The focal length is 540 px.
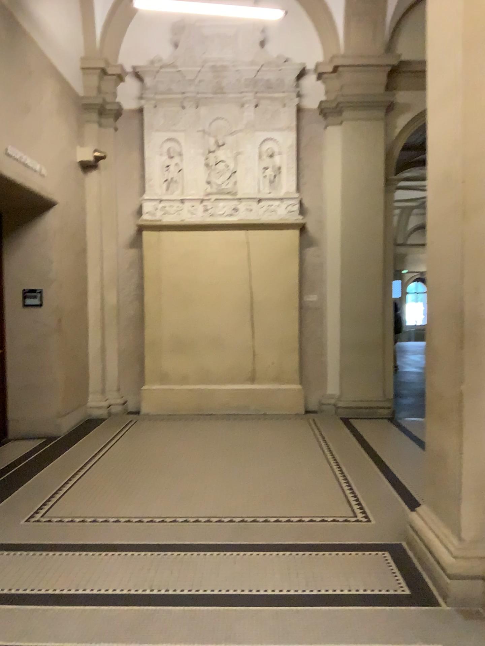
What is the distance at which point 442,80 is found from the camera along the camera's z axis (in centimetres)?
286

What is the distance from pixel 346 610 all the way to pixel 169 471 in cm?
241

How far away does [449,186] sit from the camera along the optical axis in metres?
2.76

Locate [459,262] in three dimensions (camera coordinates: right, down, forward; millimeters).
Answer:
(1113, -302, 2766)

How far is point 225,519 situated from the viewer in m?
3.71

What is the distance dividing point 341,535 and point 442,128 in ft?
8.14

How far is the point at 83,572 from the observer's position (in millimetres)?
3014

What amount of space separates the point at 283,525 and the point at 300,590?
80 centimetres

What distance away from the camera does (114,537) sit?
11.3ft

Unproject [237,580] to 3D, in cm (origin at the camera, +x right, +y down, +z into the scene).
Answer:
(-3, 141, 292)

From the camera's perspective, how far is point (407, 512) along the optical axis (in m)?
3.57

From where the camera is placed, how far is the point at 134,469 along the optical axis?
4797 millimetres

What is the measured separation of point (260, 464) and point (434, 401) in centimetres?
239

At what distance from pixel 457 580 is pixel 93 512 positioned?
245cm

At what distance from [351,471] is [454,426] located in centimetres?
202

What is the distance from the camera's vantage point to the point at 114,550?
3281 mm

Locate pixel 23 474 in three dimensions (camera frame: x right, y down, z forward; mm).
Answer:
(-1920, 1334, 4672)

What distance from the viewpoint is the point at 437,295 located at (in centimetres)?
288
